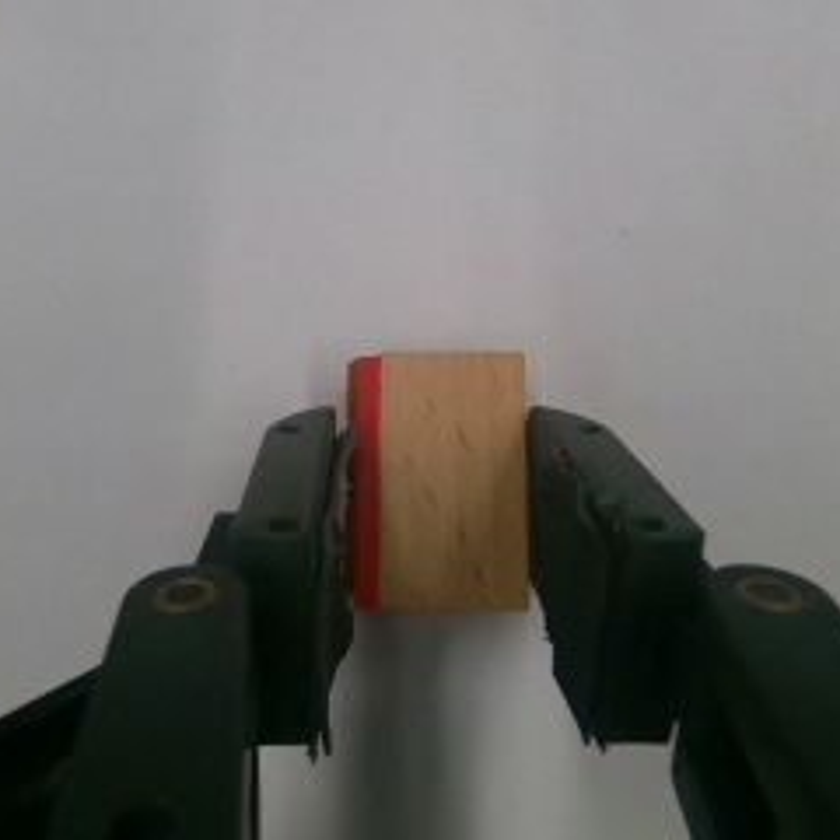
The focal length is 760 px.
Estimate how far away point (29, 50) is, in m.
0.14
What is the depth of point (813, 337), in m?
0.12
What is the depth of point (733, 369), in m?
0.12
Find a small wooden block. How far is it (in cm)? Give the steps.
Position in the image: (435, 404)
Edge pixels: (437, 355), (437, 610)
Size in the image = 610 − 355 = 255 px
Real size ≈ 2.9 cm
Distance from the camera = focal length × real size ÷ size in the image = 760 × 2.9 ÷ 255 = 8.6 cm
